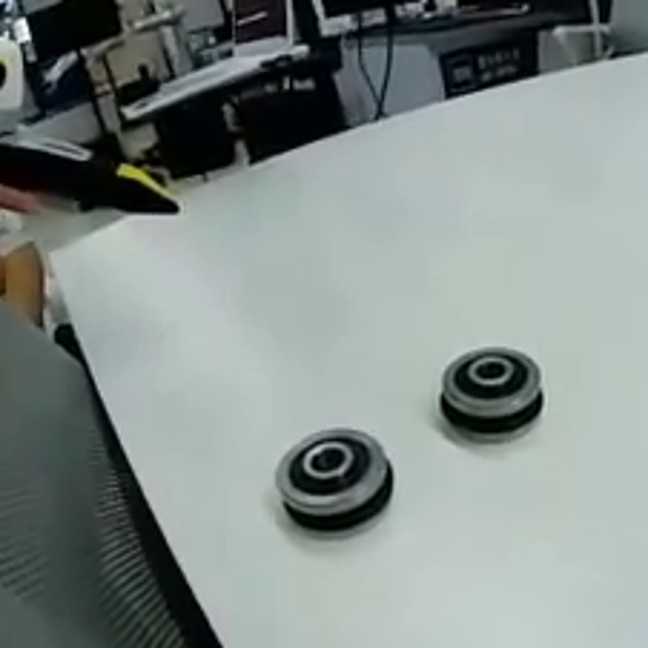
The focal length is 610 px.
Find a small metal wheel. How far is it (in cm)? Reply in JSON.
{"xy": [331, 474], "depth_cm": 21.7}
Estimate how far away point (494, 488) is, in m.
0.22
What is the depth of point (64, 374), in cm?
36.1
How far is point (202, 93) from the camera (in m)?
0.74
